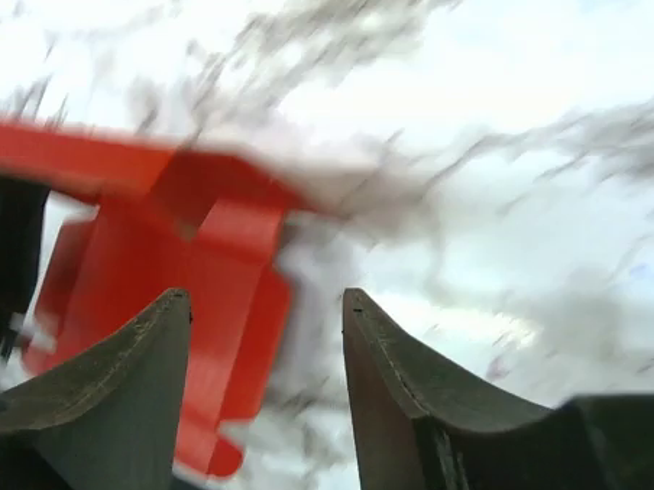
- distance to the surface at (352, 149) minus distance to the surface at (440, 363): 6.0 inches.
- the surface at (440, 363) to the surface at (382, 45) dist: 6.8 inches.
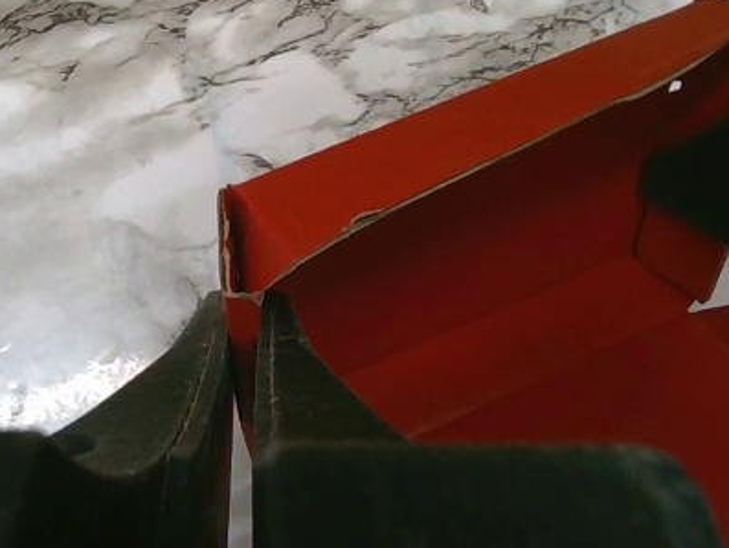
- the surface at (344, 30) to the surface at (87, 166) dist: 3.5 inches.
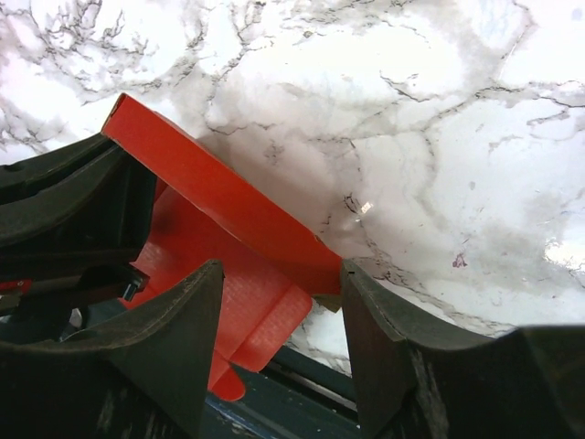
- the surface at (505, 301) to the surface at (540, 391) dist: 7.3 inches.
